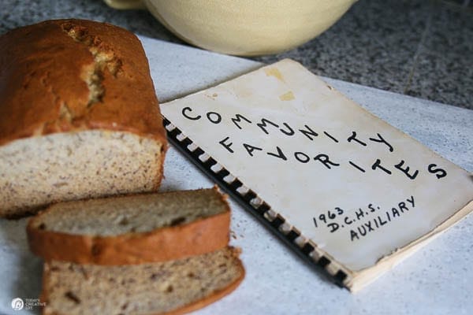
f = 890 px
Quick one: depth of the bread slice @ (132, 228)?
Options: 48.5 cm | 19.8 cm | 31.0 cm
48.5 cm
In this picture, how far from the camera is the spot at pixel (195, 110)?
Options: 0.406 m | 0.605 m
0.605 m
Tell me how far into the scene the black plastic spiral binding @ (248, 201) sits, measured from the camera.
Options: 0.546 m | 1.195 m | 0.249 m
0.546 m
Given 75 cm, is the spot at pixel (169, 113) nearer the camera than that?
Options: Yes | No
Yes
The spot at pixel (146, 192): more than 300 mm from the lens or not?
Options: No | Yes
Yes
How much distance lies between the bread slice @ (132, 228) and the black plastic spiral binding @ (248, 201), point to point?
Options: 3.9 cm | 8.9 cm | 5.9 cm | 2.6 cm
8.9 cm
